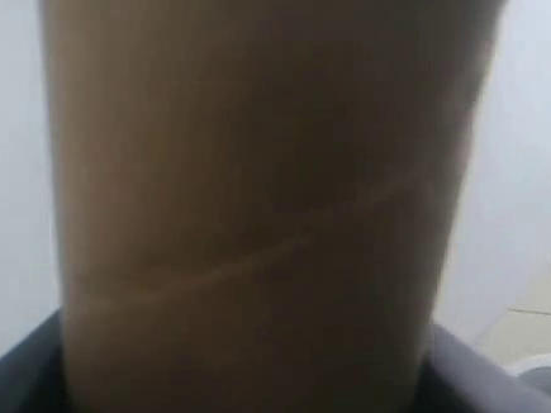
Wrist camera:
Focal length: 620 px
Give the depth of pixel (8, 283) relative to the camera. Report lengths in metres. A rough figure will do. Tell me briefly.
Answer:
Close to 0.52 meters.
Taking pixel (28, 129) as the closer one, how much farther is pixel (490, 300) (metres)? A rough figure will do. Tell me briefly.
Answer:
Estimated 0.57 meters.
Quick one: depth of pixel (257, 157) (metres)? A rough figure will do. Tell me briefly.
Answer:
About 0.07 meters.
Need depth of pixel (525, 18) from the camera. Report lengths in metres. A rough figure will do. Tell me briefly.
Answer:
Its depth is about 1.02 meters.
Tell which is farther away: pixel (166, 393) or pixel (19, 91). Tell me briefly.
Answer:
That would be pixel (19, 91).
